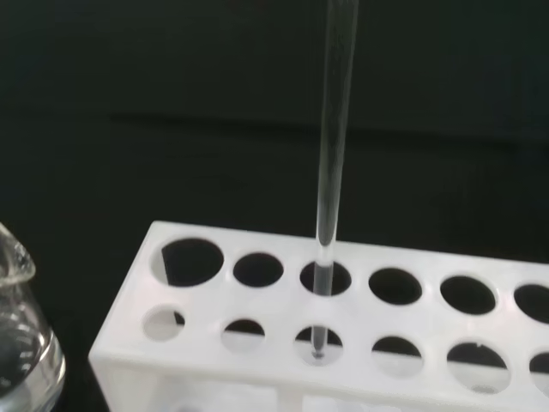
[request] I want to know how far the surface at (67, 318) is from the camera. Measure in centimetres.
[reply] Somewhere near 30.8 centimetres.
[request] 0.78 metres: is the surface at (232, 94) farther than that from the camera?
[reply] nope
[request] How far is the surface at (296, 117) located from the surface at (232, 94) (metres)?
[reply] Close to 0.069 metres.
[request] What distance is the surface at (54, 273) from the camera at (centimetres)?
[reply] It's 33.2 centimetres away.
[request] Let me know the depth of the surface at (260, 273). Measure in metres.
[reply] Roughly 0.231 metres.
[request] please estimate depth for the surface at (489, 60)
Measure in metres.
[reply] The surface at (489, 60) sits about 0.536 metres away.
